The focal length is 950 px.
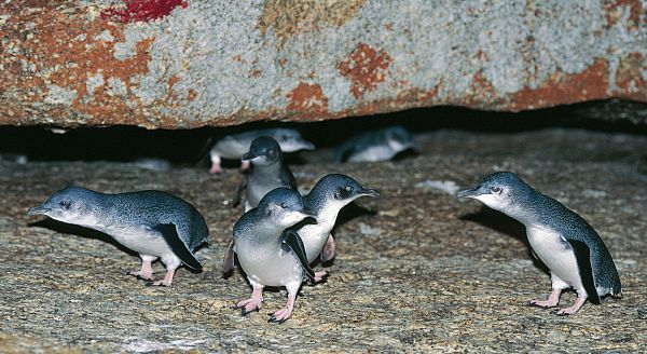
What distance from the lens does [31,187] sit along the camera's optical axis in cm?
529

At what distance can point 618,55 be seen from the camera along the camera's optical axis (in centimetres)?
532

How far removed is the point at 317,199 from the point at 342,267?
0.51m

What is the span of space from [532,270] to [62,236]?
2.27m

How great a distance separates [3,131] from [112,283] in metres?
2.05

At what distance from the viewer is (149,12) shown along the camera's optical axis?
443 centimetres

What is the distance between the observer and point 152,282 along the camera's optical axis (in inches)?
164

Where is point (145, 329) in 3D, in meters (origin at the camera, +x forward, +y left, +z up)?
(3.65, 0.68, -0.58)

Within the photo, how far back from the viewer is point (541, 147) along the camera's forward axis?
22.5ft

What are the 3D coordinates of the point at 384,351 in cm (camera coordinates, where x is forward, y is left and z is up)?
(358, -23, -65)

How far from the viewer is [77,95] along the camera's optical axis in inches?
177

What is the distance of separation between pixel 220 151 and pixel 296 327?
2.33 m

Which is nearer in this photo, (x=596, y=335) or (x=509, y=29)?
(x=596, y=335)

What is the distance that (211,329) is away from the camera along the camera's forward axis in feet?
12.1

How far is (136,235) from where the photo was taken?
13.7 ft

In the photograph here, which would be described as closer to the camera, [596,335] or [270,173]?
[596,335]

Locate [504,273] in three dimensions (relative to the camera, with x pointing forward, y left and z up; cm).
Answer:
(446, -84, -45)

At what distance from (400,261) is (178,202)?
109cm

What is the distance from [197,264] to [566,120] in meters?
3.28

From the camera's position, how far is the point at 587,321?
3934mm
